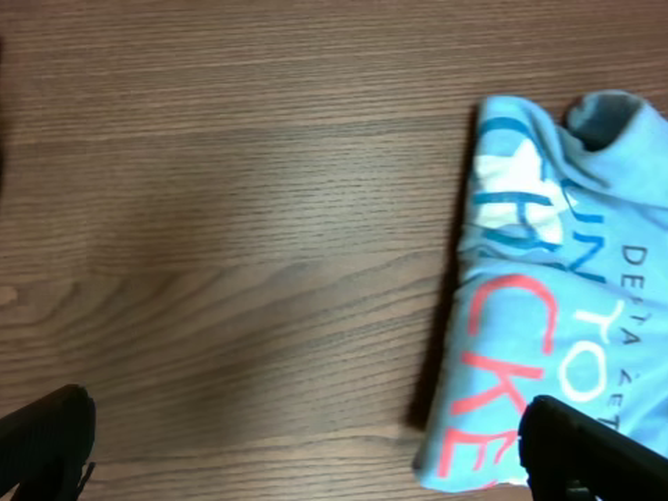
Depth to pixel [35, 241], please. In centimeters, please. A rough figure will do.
28 centimeters.
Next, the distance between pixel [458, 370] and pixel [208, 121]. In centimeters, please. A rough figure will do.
22 centimeters.
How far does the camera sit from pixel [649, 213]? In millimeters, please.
308 millimeters.
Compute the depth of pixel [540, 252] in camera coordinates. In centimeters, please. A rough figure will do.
29 centimeters.
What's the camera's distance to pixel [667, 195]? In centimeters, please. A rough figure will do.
30 centimeters.
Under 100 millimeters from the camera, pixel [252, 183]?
No.
